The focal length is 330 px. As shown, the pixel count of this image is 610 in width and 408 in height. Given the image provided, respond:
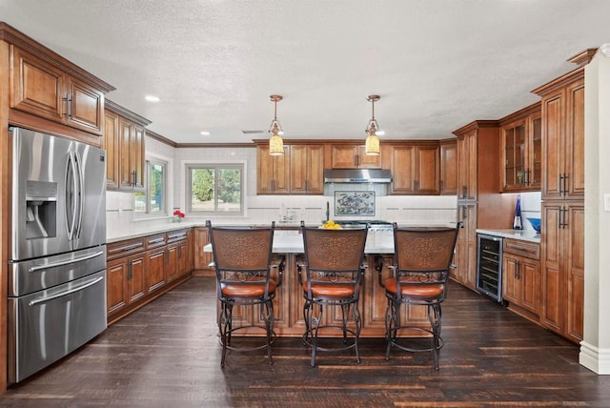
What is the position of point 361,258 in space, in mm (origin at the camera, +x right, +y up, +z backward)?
(419, -405, -2447)

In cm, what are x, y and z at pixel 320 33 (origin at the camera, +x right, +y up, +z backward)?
(10, 112, -219)

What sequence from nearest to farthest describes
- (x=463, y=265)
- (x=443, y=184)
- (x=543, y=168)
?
(x=543, y=168), (x=463, y=265), (x=443, y=184)

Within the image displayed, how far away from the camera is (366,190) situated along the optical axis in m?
6.16

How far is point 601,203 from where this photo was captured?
2.46 metres

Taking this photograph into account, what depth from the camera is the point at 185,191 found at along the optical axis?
632cm

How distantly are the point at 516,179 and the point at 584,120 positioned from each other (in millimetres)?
1737

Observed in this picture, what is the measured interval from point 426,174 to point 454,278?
184cm

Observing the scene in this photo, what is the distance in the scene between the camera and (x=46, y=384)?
89.2 inches

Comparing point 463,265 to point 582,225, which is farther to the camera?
point 463,265

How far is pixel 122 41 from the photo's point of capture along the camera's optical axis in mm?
2314

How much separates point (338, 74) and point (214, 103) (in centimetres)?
156

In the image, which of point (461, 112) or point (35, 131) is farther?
point (461, 112)

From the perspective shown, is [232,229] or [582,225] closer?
[232,229]

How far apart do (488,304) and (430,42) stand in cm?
328

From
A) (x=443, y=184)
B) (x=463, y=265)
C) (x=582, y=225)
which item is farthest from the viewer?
(x=443, y=184)

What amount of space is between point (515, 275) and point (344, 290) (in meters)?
2.42

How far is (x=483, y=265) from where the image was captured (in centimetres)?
439

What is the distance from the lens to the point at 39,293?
2.35 metres

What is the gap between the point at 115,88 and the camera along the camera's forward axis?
3.25 metres

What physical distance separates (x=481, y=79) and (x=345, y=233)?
1.99m

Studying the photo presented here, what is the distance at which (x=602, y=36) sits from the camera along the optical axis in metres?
2.24

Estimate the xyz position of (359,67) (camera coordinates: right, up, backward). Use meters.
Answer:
(0.45, 1.12, -2.72)
